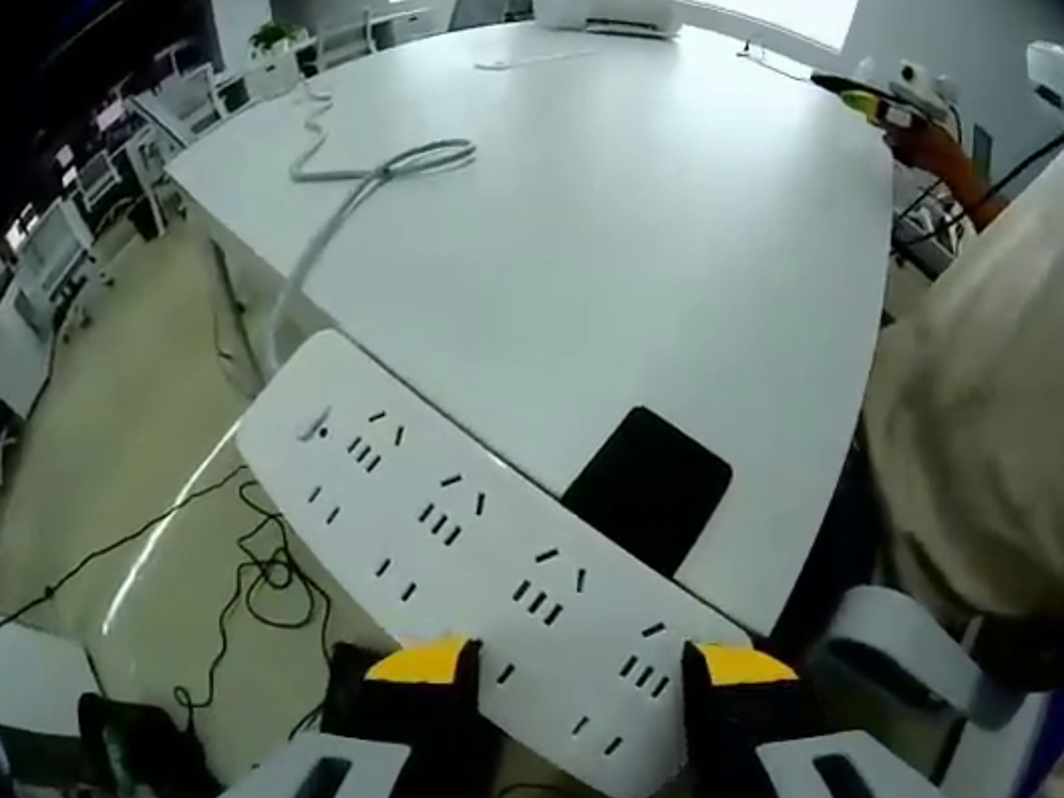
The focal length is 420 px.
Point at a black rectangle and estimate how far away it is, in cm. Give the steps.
Pixel: (648, 489)
Opposite edges: (599, 451), (703, 526)
Apparent size = √((703 - 599)² + (526 - 451)²) = 128 px
Physical size ≈ 4.9 cm
Depth = focal length · physical size / apparent size = 420 · 4.9 / 128 = 16.1 cm
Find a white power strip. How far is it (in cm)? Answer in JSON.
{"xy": [467, 551], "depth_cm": 13.2}
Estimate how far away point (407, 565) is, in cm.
13.0
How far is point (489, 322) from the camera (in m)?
0.190
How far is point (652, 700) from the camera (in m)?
0.115
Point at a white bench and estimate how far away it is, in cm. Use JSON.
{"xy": [664, 230], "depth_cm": 23.3}
